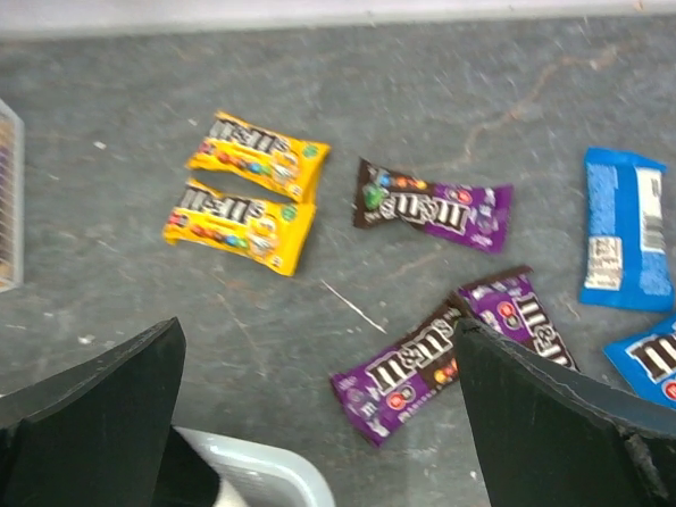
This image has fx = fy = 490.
From the camera's perspective, is 'to the right of the blue packet at (627, 283)' a wrong description of where the purple packet at (460, 213) is?
yes
Which answer, left or right, is the true side of the gripper where the blue packet at (627, 283) sits in the camera view?
right
